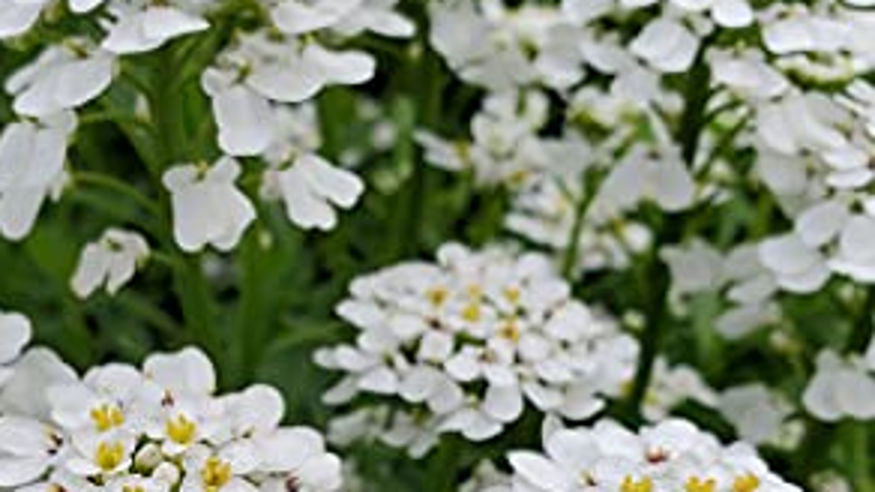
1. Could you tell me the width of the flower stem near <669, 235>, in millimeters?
Around 3 mm.
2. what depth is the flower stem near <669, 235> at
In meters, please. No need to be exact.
Around 0.34 m.
